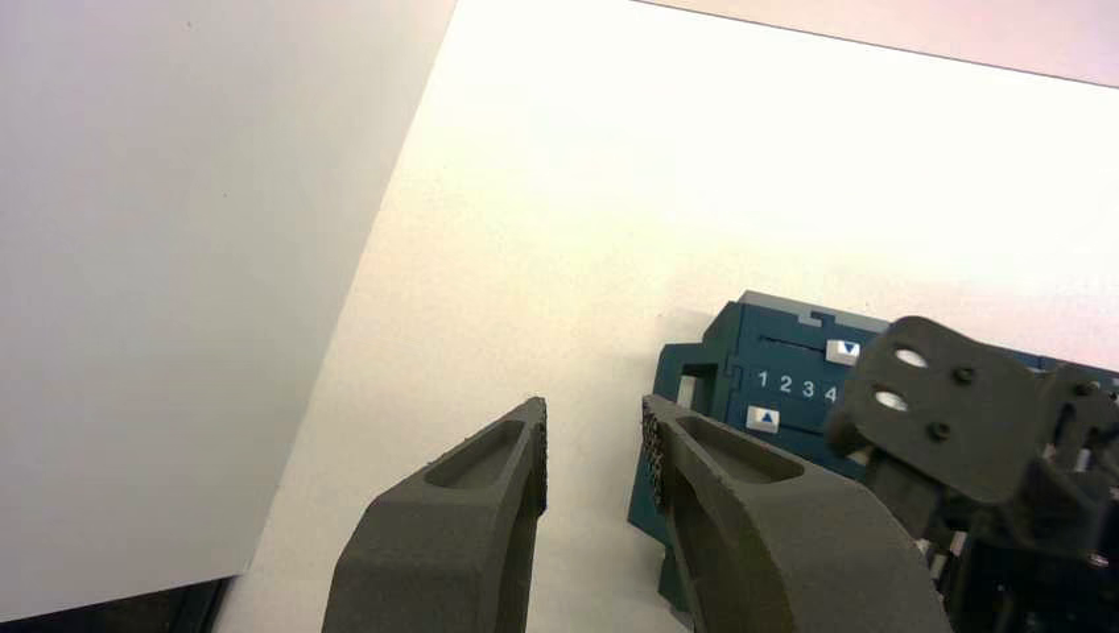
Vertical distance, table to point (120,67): 26.7 centimetres.
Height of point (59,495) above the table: 19.6 centimetres.
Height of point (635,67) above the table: 0.0 centimetres.
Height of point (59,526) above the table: 18.9 centimetres.
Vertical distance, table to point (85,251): 24.1 centimetres.
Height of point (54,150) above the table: 27.2 centimetres.
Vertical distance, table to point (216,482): 8.4 centimetres.
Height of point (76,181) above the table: 25.9 centimetres.
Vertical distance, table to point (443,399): 0.0 centimetres.
